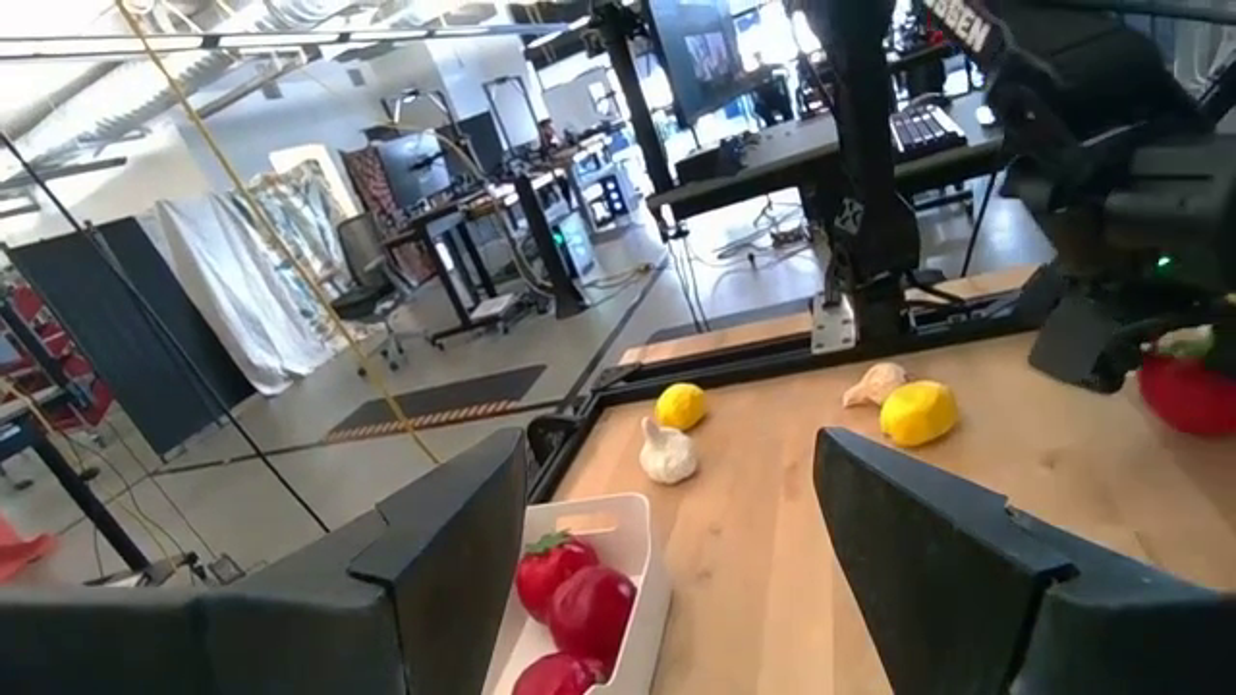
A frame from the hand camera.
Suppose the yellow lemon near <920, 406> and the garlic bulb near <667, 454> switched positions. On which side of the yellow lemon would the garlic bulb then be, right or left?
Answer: Right
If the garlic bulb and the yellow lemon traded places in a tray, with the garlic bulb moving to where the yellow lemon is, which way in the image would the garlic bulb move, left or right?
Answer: Right
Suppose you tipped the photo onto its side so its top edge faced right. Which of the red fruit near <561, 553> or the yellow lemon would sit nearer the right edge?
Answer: The yellow lemon
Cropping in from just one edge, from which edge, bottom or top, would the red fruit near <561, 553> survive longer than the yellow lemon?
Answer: Top
